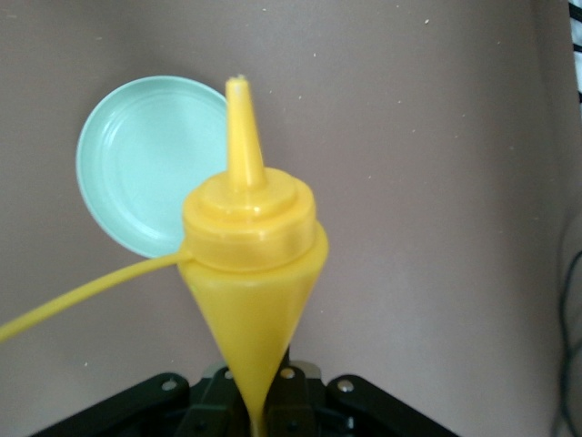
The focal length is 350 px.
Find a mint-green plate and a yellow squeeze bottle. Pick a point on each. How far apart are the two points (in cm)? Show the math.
Mint-green plate: at (152, 140), depth ≈ 39.1 cm
Yellow squeeze bottle: at (255, 243), depth ≈ 12.6 cm
Gap across the image ≈ 17.3 cm
Depth gap = 39.1 − 12.6 = 26.5 cm
Distance = √(gap across the image² + depth gap²) = √(17.3² + 26.5²) = 31.6 cm
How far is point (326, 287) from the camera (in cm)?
44.7
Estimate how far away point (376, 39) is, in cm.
38.3
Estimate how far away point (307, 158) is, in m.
0.410
